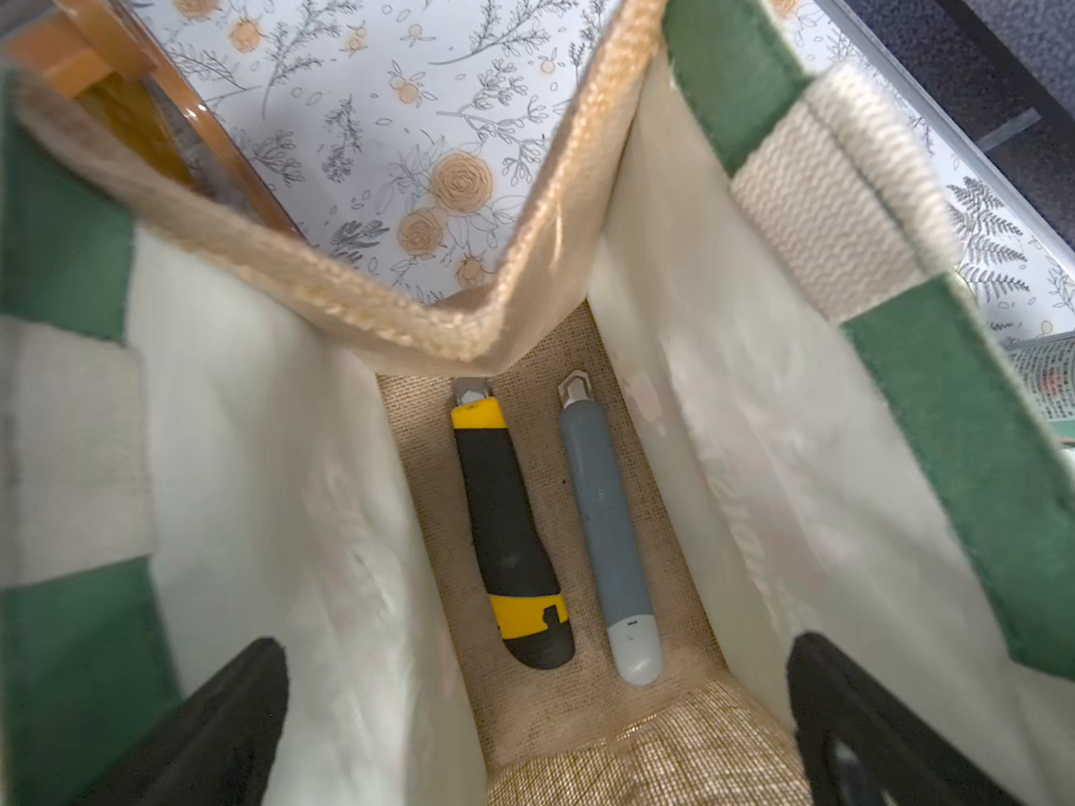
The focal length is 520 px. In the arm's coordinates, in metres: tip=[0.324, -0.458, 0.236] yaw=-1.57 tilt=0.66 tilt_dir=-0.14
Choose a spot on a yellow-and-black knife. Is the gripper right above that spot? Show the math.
Yellow-and-black knife: at (512, 536)
Going straight down, the gripper lands at: (493, 531)
Gap right in the picture ≈ 0.011 m
Gap up in the picture ≈ -0.002 m
Picture right, in the arm's axes = (cos(yaw), sin(yaw)) = (cos(-1.57), sin(-1.57)) = (0.001, -1.000)
Picture up, in the arm's axes = (-sin(yaw), cos(yaw)) = (1.000, 0.001)
Move = gap right × picture right + gap up × picture up = 0.011 × (0.001, -1.000) + (-0.002) × (1.000, 0.001) = (-0.002, -0.011) m
Target = tip + move = (0.324, -0.458) + (-0.002, -0.011) = (0.322, -0.469) m
Distance to move = √((-0.002)² + (-0.011)²) = 0.011 m
Lined up (within 0.02 m)? 0.011 < 0.02, so yes
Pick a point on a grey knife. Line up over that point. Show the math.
Grey knife: at (607, 536)
Going straight down, the gripper lands at: (493, 531)
Gap right in the picture ≈ 0.067 m
Gap up in the picture ≈ -0.004 m
Picture right, in the arm's axes = (cos(yaw), sin(yaw)) = (cos(-1.57), sin(-1.57)) = (0.001, -1.000)
Picture up, in the arm's axes = (-sin(yaw), cos(yaw)) = (1.000, 0.001)
Move = gap right × picture right + gap up × picture up = 0.067 × (0.001, -1.000) + (-0.004) × (1.000, 0.001) = (-0.004, -0.067) m
Target = tip + move = (0.324, -0.458) + (-0.004, -0.067) = (0.320, -0.525) m
Distance to move = √((-0.004)² + (-0.067)²) = 0.067 m
Lined up before moving (within 0.02 m)? 0.067 ≥ 0.02, so no
